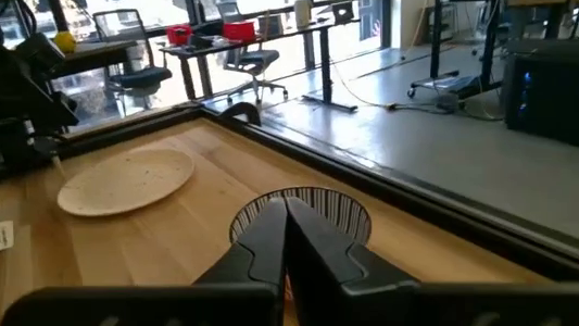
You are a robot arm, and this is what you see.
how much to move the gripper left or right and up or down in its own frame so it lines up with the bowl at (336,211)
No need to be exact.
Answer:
Right 0.07 m, down 0.12 m
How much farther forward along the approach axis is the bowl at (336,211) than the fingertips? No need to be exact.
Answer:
0.21 m
